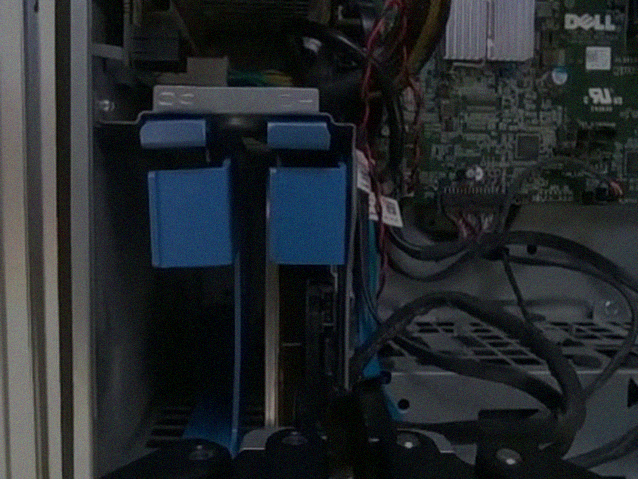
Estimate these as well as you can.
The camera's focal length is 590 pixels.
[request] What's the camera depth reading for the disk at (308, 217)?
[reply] 6.2 inches
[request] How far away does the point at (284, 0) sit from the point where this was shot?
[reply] 9.2 inches
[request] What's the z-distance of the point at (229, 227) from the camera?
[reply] 6.2 inches
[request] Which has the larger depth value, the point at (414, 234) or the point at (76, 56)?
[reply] The point at (414, 234)
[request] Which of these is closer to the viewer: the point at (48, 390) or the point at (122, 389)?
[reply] The point at (122, 389)
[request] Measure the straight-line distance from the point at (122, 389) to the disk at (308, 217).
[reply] 3.5 inches
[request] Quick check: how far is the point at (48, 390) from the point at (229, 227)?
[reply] 8.3 inches
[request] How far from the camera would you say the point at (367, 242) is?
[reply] 9.1 inches
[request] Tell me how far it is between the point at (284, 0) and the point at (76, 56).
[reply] 4.7 inches
